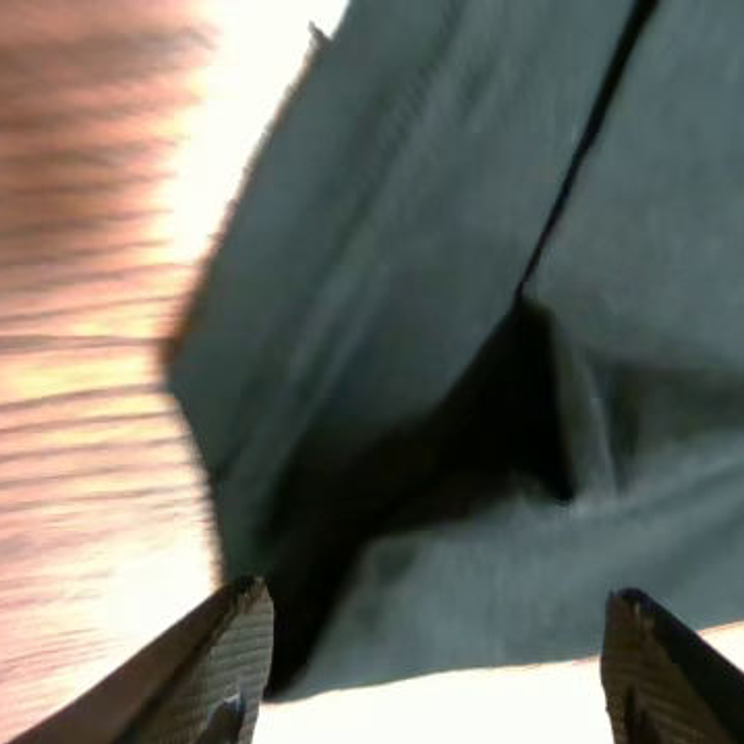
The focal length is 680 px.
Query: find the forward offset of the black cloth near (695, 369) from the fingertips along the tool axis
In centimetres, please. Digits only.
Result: 9.0
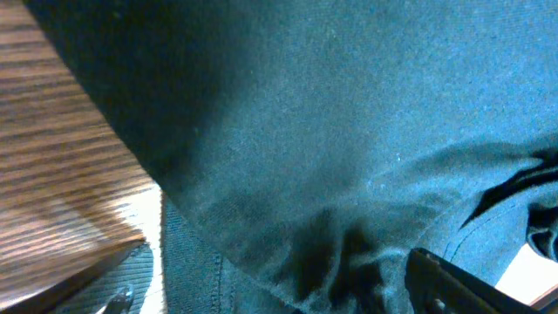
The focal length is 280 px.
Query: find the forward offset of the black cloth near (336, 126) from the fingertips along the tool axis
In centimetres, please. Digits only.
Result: 2.2
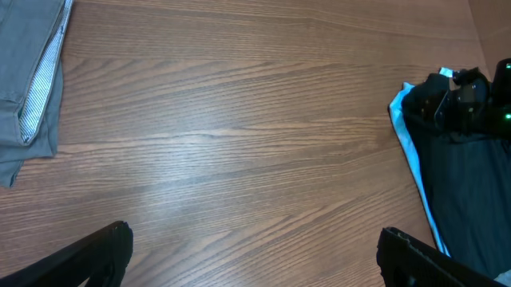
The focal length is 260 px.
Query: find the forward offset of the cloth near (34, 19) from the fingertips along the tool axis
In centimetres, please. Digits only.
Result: 26.2
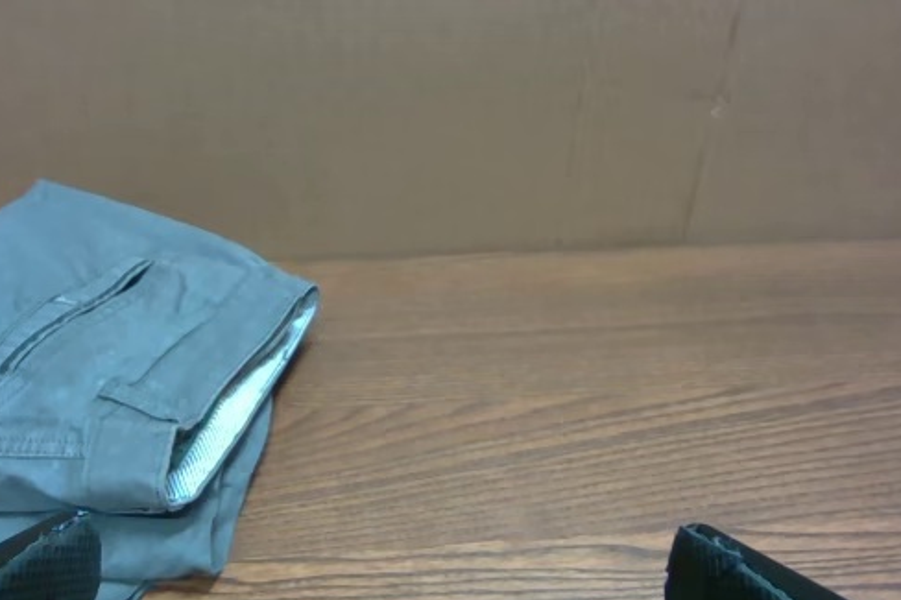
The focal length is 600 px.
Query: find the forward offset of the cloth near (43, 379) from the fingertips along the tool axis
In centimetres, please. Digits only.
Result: 19.2
